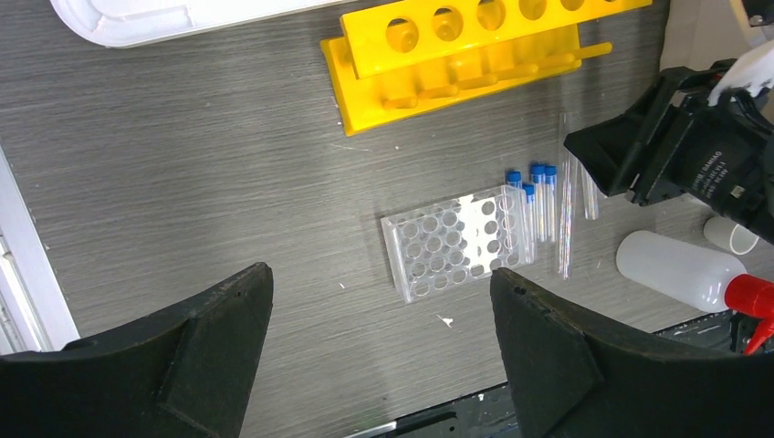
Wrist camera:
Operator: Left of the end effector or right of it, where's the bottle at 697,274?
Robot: right
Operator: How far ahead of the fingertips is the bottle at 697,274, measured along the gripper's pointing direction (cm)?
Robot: 11.4
